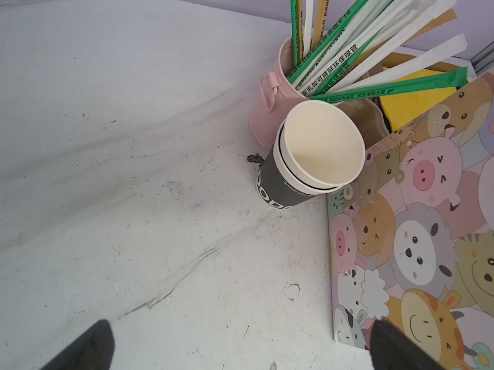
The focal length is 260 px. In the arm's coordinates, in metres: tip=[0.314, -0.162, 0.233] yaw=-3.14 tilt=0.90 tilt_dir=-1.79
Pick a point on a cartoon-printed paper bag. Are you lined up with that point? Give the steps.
Cartoon-printed paper bag: at (474, 219)
Spot straight below the gripper: (190, 319)
Error right in the picture ≈ 0.180 m
Error up in the picture ≈ 0.063 m
Picture right, in the arm's axes = (cos(yaw), sin(yaw)) = (cos(-3.14), sin(-3.14)) = (-1.000, -0.002)
Picture up, in the arm's axes = (-sin(yaw), cos(yaw)) = (0.002, -1.000)
Move = error right × picture right + error up × picture up = 0.180 × (-1.000, -0.002) + 0.063 × (0.002, -1.000) = (-0.180, -0.063) m
New position = tip + move = (0.314, -0.162) + (-0.180, -0.063) = (0.134, -0.225) m
Length of the move = √((-0.180)² + (-0.063)²) = 0.191 m
Lined up (within 0.02 m)? 0.191 ≥ 0.02, so no
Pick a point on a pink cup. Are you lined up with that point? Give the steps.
Pink cup: at (280, 96)
Spot straight below the gripper: (190, 319)
Error right in the picture ≈ 0.077 m
Error up in the picture ≈ 0.218 m
Picture right, in the arm's axes = (cos(yaw), sin(yaw)) = (cos(-3.14), sin(-3.14)) = (-1.000, -0.002)
Picture up, in the arm's axes = (-sin(yaw), cos(yaw)) = (0.002, -1.000)
Move = error right × picture right + error up × picture up = 0.077 × (-1.000, -0.002) + 0.218 × (0.002, -1.000) = (-0.077, -0.218) m
New position = tip + move = (0.314, -0.162) + (-0.077, -0.218) = (0.237, -0.380) m
Length of the move = √((-0.077)² + (-0.218)²) = 0.231 m
Lined up (within 0.02 m)? 0.231 ≥ 0.02, so no
